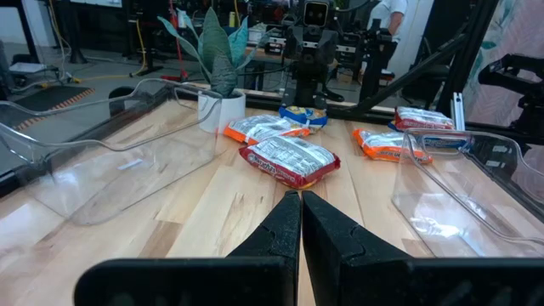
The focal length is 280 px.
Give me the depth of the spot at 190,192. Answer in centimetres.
Estimated at 40.5 cm.

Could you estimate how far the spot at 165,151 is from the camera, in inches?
It's 16.2 in away.

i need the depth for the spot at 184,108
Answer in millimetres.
719 mm or so.

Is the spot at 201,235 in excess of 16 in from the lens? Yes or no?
no

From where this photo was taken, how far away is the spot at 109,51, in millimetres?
Its depth is about 4515 mm.

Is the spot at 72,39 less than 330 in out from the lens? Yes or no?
yes

